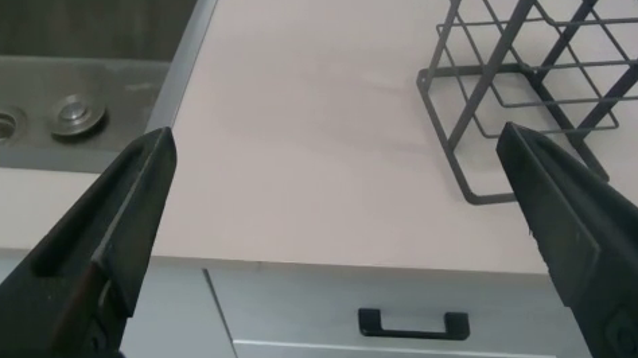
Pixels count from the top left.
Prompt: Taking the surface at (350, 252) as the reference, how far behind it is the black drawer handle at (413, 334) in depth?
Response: Taking the surface at (350, 252) as the reference, the black drawer handle at (413, 334) is farther away by 3.7 inches.

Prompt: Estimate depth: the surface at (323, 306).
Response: The camera sees the surface at (323, 306) at a depth of 14.2 inches.

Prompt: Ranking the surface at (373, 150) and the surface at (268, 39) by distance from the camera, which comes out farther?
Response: Between the surface at (268, 39) and the surface at (373, 150), the one that lies farther from the camera is the surface at (268, 39).

